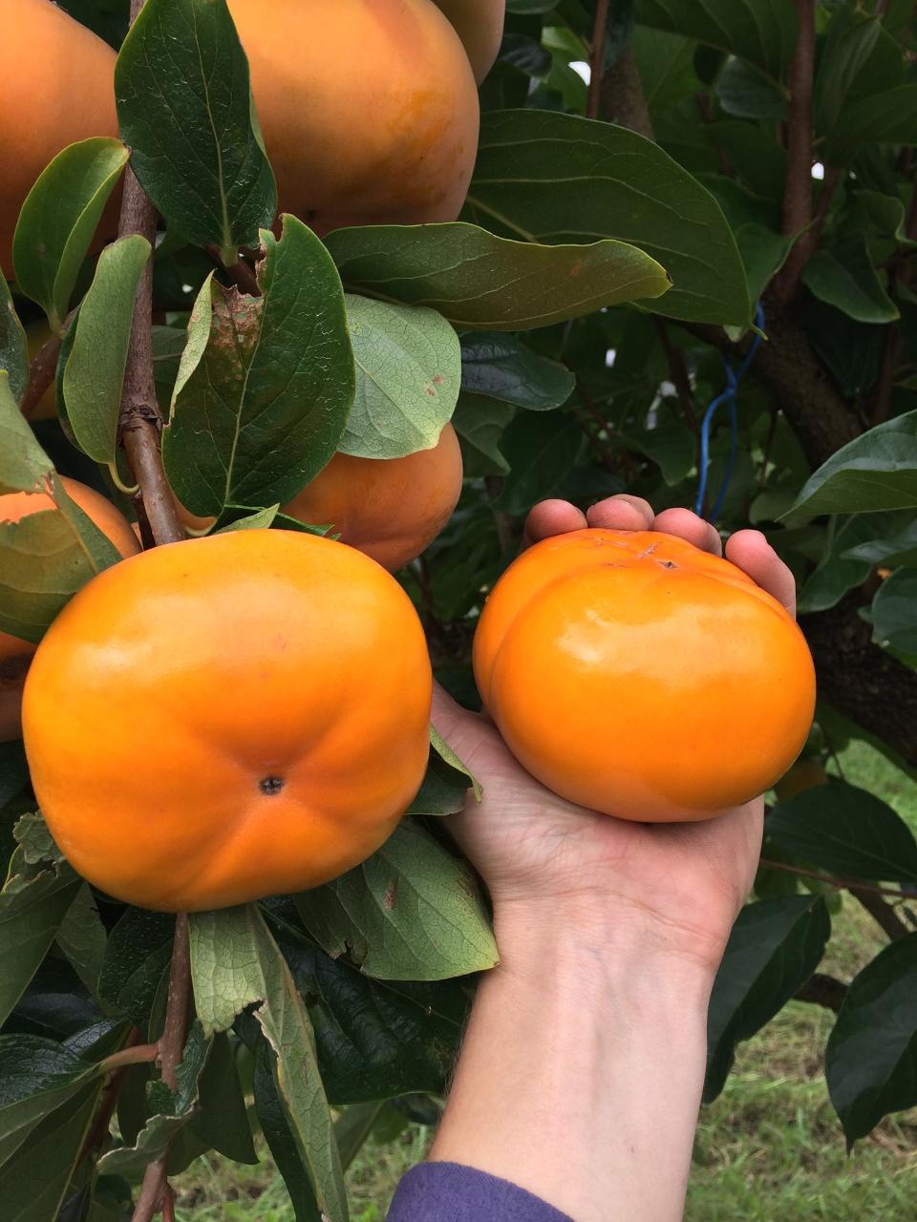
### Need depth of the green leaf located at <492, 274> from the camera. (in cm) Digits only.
58.8

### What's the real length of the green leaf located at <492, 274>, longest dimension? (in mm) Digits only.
110

